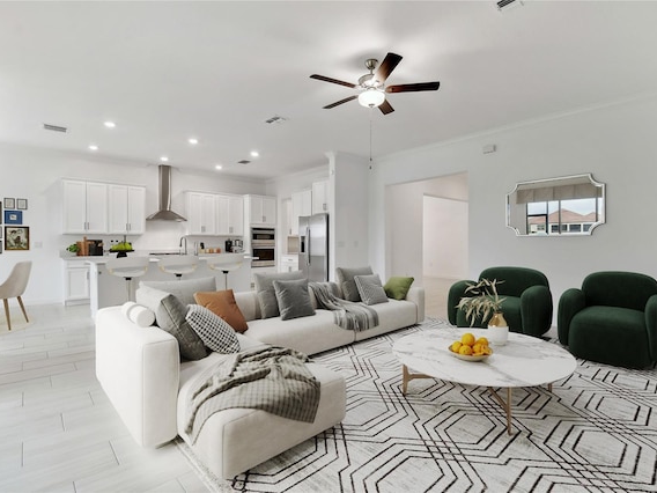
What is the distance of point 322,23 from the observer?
2.68 metres

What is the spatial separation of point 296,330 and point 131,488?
180 centimetres

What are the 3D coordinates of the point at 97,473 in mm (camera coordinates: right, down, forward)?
(-1186, 1171, 1850)

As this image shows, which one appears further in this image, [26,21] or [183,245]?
[183,245]

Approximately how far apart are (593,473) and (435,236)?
9.48m

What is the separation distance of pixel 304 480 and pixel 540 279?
3700 millimetres

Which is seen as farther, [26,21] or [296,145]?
[296,145]

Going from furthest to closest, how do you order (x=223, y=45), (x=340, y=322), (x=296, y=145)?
(x=296, y=145)
(x=340, y=322)
(x=223, y=45)

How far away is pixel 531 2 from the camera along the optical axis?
2.40 metres

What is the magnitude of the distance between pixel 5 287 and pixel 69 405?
3369mm

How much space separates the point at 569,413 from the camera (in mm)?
2384

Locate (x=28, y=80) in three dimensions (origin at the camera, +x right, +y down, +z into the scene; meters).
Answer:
(-3.07, -1.70, 3.70)

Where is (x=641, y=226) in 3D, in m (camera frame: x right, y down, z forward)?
(3.66, -0.24, 3.98)

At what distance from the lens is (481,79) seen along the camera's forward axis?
355cm

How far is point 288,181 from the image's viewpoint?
8836 millimetres

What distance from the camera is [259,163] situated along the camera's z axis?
7.57m

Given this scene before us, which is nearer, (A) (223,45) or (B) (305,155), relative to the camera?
(A) (223,45)

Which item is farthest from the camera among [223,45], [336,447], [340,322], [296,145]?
[296,145]

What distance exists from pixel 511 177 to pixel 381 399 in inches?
157

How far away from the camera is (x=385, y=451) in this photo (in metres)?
1.98

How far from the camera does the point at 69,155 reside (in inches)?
268

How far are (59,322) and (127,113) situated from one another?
3.10m

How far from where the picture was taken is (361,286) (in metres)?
4.50
